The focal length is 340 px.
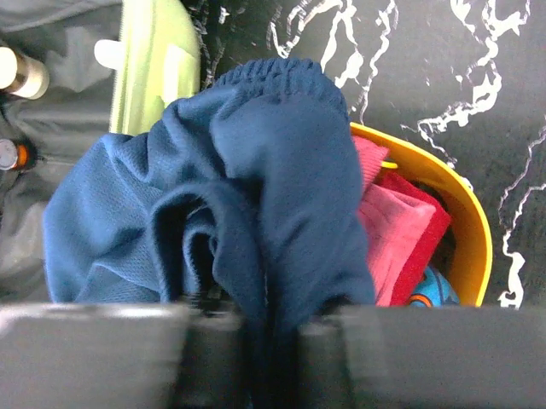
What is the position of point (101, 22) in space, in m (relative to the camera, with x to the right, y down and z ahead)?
(-0.196, -0.208, 0.370)

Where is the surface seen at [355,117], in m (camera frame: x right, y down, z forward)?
(0.069, -0.080, 0.292)

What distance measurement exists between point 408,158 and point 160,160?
0.125m

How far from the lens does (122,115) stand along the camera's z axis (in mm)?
254

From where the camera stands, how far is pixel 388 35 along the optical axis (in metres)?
0.279

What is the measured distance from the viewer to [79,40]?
1.327 feet

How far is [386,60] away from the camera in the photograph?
28.0cm

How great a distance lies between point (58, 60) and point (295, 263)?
0.517 m

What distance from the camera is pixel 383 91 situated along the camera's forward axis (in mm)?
281

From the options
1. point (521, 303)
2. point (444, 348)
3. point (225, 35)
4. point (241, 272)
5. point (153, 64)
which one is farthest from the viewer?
point (225, 35)

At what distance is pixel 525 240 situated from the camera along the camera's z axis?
23.6cm

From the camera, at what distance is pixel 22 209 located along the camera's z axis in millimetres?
466

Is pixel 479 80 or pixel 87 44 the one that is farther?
pixel 87 44

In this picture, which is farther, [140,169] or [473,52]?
[473,52]

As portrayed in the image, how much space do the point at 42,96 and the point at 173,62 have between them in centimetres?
31.9

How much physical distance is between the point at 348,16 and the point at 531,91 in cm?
15.8

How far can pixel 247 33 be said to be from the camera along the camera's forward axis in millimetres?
340
